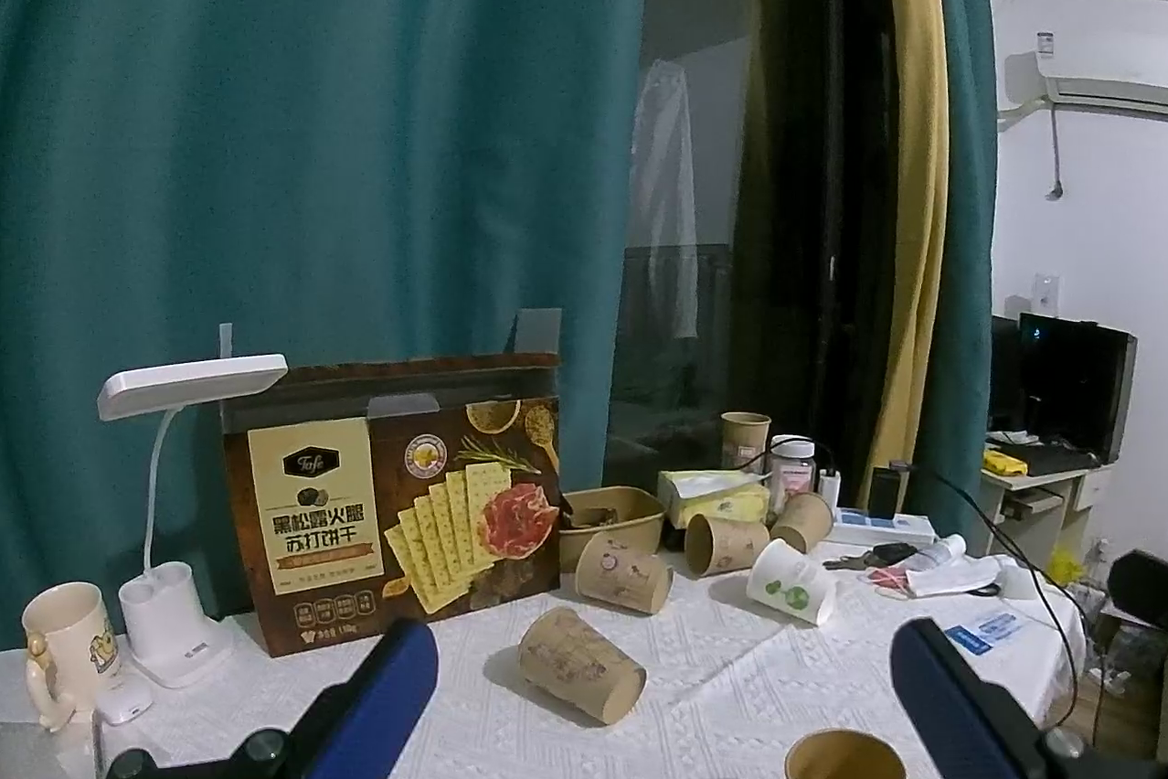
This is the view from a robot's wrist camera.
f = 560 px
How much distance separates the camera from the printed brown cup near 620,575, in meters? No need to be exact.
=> 0.56 m or so.
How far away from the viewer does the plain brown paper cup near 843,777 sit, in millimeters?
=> 302 mm or so.
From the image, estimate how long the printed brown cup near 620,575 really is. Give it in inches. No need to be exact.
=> I'd put the printed brown cup near 620,575 at 4 in.
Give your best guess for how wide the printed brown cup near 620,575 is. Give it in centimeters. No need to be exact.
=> 6 cm
